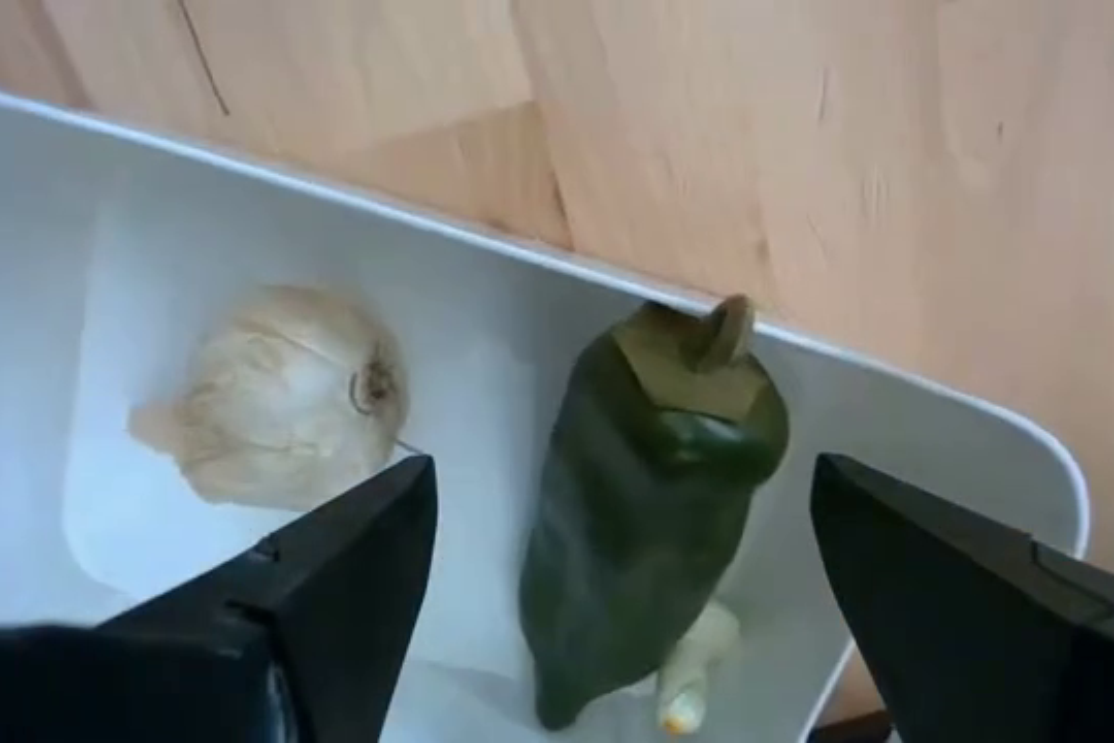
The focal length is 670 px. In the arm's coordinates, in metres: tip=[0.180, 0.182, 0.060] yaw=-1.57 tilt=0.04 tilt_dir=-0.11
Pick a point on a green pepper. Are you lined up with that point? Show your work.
Green pepper: pixel (650, 496)
Going straight down, the gripper lands at: (639, 485)
Offset right in the picture ≈ 0.002 m
Offset up in the picture ≈ -0.002 m
Picture right, in the arm's axes = (cos(yaw), sin(yaw)) = (cos(-1.57), sin(-1.57)) = (0.001, -1.000)
Picture up, in the arm's axes = (-sin(yaw), cos(yaw)) = (1.000, 0.001)
Move = offset right × picture right + offset up × picture up = 0.002 × (0.001, -1.000) + (-0.002) × (1.000, 0.001) = (-0.002, -0.002) m
Goal = tip + move = (0.180, 0.182) + (-0.002, -0.002) = (0.178, 0.180) m
Length of the move = √((-0.002)² + (-0.002)²) = 0.003 m
Lined up (within 0.02 m)? 0.003 < 0.02, so yes
